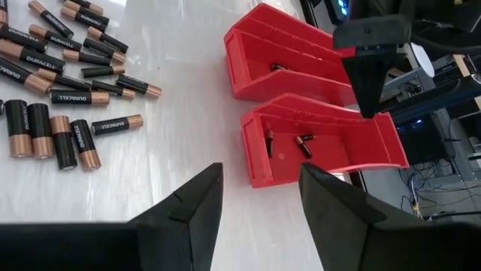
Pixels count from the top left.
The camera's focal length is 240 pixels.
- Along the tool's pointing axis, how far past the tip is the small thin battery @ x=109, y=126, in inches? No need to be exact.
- 5 inches
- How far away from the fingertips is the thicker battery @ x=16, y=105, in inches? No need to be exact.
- 9 inches
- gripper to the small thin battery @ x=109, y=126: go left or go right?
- left
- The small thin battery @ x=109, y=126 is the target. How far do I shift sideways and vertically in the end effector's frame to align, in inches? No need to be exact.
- left: 6 inches, down: 1 inch
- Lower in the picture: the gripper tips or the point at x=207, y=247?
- the point at x=207, y=247
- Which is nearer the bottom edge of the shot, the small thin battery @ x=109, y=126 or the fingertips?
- the fingertips
